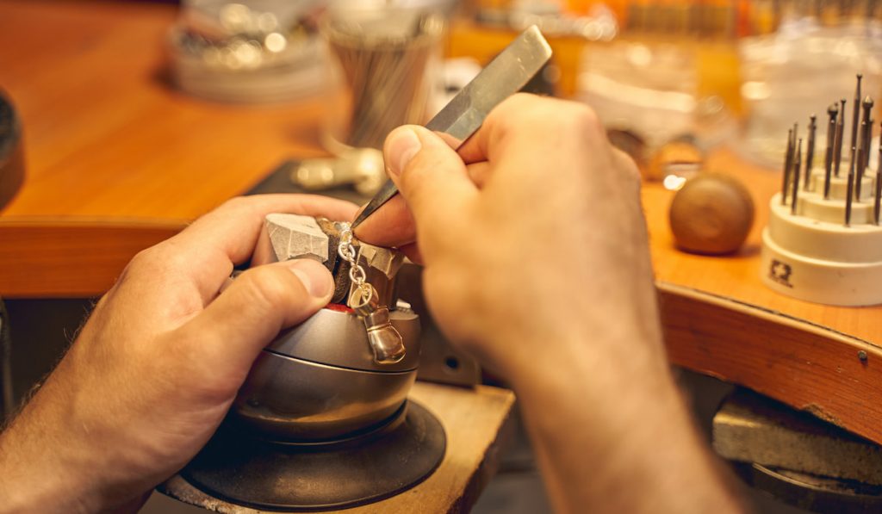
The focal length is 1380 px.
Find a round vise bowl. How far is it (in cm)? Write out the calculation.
Position in the image: (325, 380)
Opposite edges: (231, 414), (418, 349)
Apparent span = sqrt((418 - 231)**2 + (414 - 349)**2) = 198 px
Actual span ~ 9.2 cm
Distance = focal length * actual span / apparent span = 1380 * 9.2 / 198 = 64.1 cm
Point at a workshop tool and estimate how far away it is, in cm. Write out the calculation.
Position in the image: (479, 100)
Opposite edges: (352, 225), (543, 38)
Apparent span = sqrt((543 - 352)**2 + (225 - 38)**2) = 267 px
Actual span ~ 12.3 cm
Distance = focal length * actual span / apparent span = 1380 * 12.3 / 267 = 63.6 cm
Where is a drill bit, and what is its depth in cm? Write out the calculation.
Position in the image: (862, 145)
Opposite edges: (856, 200), (868, 96)
Apparent span = sqrt((868 - 856)**2 + (200 - 96)**2) = 105 px
Actual span ~ 5.6 cm
Distance = focal length * actual span / apparent span = 1380 * 5.6 / 105 = 73.6 cm
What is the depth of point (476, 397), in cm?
77.8
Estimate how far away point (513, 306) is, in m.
0.543
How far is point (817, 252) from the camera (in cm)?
75.3
